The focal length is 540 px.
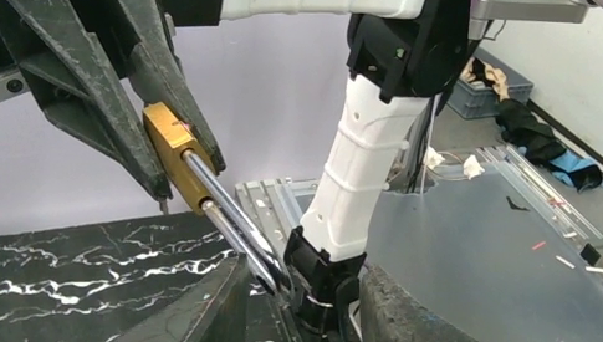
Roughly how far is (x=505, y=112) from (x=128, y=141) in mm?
2805

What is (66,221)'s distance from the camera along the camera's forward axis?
2.545 ft

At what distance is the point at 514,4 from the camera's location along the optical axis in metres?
0.799

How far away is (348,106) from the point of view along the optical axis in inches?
19.94

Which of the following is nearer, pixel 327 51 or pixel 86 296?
pixel 86 296

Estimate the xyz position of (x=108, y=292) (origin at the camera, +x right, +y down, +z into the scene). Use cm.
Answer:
(-24.8, 15.7, 68.4)

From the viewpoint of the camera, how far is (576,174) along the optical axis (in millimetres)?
2373

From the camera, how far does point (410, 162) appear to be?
925 mm

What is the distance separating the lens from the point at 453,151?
3.447 ft

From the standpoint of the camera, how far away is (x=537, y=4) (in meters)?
0.811

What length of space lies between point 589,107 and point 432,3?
2.488 metres

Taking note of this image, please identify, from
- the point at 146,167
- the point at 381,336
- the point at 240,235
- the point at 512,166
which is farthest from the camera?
the point at 512,166

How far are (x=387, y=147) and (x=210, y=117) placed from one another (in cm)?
35.7

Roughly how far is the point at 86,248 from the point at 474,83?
2.415m

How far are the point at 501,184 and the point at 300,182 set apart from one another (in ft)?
1.234

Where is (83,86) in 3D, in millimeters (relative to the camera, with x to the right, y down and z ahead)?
(-73, -28, 182)

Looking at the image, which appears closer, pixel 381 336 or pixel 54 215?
pixel 381 336

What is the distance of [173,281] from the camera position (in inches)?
28.00

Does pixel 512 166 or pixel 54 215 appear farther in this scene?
pixel 512 166

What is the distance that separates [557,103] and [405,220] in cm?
221.8

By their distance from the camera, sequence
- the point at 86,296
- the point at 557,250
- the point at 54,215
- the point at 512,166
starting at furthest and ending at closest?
the point at 512,166, the point at 557,250, the point at 54,215, the point at 86,296

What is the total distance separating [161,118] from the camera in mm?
173

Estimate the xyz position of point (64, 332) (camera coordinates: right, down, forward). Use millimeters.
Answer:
(-282, 192, 627)
